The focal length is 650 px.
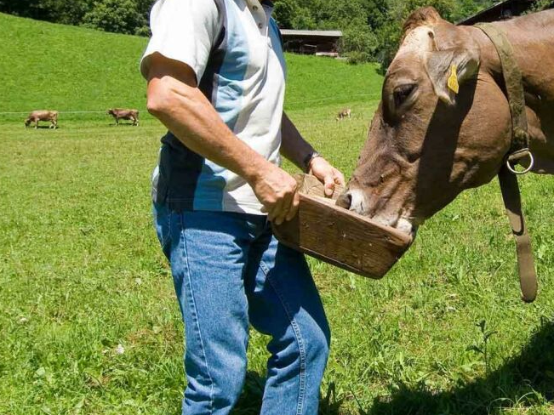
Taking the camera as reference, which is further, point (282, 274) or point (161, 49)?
point (282, 274)

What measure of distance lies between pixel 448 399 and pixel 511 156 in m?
1.53

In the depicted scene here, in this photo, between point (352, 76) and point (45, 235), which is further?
point (352, 76)

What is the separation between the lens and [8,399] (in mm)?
4417

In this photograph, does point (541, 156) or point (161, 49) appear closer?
point (161, 49)

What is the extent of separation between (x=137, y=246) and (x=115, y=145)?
54.8 feet

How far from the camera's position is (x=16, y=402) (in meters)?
4.27

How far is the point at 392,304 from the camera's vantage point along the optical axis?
5327 millimetres

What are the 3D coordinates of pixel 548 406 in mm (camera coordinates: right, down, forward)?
(1537, 1128, 3553)

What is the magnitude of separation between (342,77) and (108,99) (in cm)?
2168

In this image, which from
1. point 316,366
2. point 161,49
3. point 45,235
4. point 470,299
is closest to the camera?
point 161,49

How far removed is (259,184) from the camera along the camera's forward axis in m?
2.45

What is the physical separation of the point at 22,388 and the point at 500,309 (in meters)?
3.40

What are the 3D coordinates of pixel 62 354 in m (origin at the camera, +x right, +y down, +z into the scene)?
(-1.54, 1.06, 5.00)

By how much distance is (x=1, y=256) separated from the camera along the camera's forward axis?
29.3 ft

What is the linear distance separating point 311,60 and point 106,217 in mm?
53261

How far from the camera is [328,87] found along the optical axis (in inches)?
1988

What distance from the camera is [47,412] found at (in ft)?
13.0

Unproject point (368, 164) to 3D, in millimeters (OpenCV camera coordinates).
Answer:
(454, -212, 3146)

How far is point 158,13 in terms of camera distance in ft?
7.99

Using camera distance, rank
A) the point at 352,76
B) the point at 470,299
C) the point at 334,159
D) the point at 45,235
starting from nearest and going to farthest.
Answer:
the point at 470,299, the point at 45,235, the point at 334,159, the point at 352,76

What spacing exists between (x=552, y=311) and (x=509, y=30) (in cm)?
245

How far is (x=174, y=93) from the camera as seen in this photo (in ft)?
7.63
